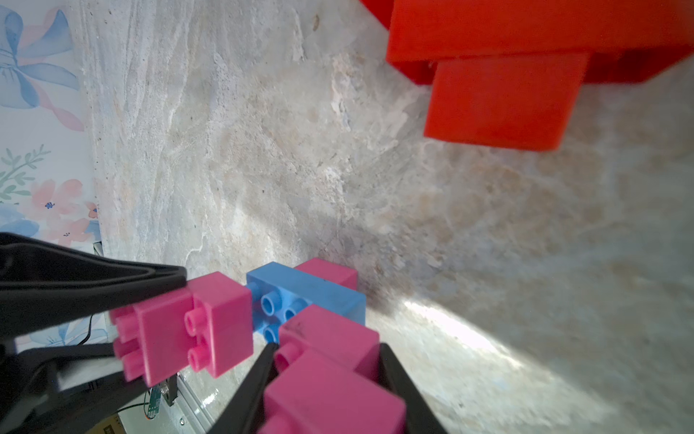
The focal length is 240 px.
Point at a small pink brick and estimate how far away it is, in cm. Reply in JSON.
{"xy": [341, 275], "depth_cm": 12.9}
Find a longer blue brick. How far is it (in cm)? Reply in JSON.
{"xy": [283, 288], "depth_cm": 11.4}
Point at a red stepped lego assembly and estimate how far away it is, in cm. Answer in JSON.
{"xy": [507, 58], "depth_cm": 5.9}
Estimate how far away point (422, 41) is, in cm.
6.9
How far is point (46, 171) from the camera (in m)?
0.453
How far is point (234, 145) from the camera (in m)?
0.180
